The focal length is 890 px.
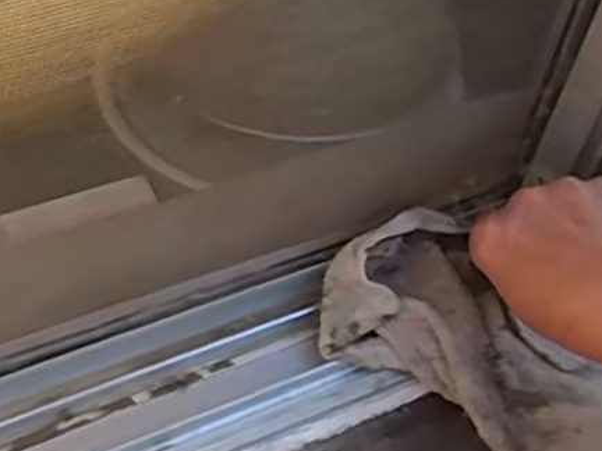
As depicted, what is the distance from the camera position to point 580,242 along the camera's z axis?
15.51 inches

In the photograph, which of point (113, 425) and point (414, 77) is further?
point (414, 77)

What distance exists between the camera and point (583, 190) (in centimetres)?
42.2

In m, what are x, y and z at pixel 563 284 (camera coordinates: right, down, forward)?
(0.113, 0.025, 0.387)

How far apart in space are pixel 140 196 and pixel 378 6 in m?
0.330

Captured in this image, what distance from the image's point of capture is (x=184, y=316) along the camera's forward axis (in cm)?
47.3

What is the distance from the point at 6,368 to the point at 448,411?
0.745 ft

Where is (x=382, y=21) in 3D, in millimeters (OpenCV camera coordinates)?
(73, -184, 798)

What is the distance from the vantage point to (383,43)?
0.808 meters

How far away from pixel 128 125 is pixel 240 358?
1.231 feet

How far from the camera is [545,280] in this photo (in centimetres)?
39.4

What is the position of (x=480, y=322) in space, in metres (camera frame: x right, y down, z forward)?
(0.095, 0.051, 0.474)

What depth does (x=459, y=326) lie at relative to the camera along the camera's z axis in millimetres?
461

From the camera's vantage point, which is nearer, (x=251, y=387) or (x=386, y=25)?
(x=251, y=387)

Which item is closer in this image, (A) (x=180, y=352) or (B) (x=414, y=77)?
(A) (x=180, y=352)

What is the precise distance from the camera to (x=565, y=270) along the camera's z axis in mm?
389

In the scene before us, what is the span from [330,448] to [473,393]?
0.256 feet

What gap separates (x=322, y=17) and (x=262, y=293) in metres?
0.381

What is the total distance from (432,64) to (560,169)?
382 millimetres

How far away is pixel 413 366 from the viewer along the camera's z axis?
1.519 ft

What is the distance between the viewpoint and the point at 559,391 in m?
0.471
